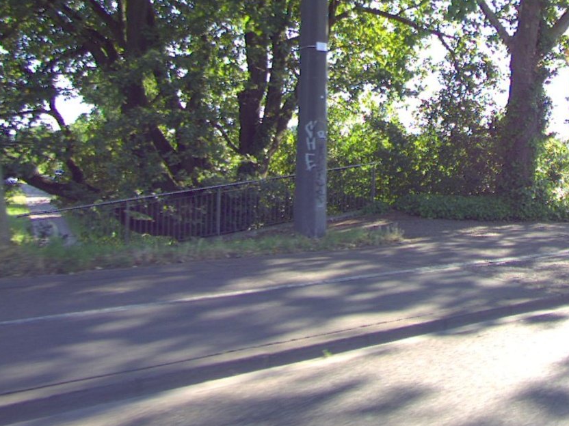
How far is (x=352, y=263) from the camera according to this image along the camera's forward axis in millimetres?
8350

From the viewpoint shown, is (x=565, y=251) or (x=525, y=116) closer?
(x=565, y=251)

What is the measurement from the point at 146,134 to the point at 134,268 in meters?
9.01

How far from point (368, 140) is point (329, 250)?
1084 cm

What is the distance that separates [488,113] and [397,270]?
1148cm

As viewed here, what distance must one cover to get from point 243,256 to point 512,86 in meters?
8.90

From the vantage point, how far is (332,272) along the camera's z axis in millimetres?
7782

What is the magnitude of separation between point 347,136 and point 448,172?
3839 mm

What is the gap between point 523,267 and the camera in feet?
28.1

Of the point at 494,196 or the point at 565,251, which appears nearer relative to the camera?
the point at 565,251

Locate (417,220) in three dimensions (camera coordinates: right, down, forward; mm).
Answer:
(2664, 135, 13431)

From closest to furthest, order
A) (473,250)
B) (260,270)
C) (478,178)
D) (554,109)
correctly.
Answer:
(260,270)
(473,250)
(478,178)
(554,109)

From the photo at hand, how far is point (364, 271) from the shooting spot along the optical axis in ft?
26.0

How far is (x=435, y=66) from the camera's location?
20556 mm

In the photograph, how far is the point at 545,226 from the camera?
1308 centimetres

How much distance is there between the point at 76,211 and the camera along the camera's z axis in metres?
13.3

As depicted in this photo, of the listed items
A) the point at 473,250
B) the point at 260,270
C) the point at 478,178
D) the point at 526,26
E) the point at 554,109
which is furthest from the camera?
the point at 554,109

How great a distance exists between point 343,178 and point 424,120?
2.99 m

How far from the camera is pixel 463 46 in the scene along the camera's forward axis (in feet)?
61.3

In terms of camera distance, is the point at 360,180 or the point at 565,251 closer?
the point at 565,251

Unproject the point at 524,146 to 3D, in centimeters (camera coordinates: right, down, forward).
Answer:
(534, -142, 1477)

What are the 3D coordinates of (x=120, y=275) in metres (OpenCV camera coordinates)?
(-1.70, 0.62, 7.21)

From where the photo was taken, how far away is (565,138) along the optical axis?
18444 millimetres
